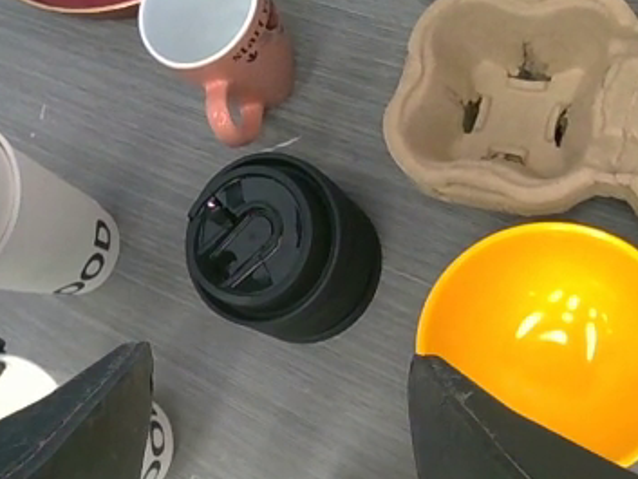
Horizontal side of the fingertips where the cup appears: left
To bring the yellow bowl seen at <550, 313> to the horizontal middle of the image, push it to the left.
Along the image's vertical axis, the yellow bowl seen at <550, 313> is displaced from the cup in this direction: down.
